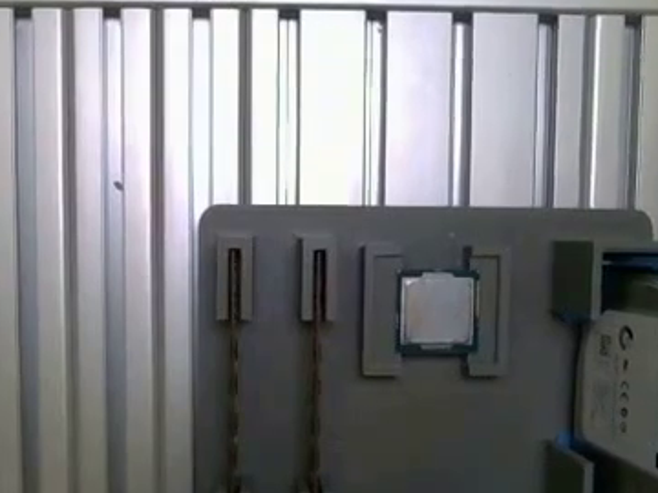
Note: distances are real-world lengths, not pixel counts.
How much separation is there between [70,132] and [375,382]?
7.03 inches

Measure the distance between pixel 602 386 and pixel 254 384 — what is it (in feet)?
0.488

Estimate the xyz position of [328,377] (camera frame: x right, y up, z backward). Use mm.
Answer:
(-1, -59, -325)

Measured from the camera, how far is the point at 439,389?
33.2 cm

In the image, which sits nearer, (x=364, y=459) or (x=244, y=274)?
(x=244, y=274)

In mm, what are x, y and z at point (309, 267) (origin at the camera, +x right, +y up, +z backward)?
(-9, -9, -310)

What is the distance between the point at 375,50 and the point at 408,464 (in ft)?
0.624

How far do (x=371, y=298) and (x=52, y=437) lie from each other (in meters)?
0.160

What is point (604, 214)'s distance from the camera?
0.343 meters

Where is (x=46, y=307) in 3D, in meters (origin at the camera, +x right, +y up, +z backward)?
(-0.129, -0.028, -0.318)

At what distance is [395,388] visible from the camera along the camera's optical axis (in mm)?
329

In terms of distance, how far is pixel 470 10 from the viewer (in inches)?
13.52

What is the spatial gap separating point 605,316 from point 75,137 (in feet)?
0.795

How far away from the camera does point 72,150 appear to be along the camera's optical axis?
321 millimetres

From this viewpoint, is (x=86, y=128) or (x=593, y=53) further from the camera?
(x=593, y=53)

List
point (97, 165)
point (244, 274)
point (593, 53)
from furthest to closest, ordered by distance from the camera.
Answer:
point (593, 53) → point (97, 165) → point (244, 274)

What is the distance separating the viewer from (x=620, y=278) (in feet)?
0.995

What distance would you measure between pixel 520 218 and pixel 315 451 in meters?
0.140

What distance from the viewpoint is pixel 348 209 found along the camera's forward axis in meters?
0.328

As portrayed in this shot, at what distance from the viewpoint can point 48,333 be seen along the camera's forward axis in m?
0.318

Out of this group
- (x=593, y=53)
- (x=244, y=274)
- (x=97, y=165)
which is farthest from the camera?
(x=593, y=53)

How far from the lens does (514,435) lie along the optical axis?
336 mm

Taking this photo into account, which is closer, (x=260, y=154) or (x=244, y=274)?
(x=244, y=274)
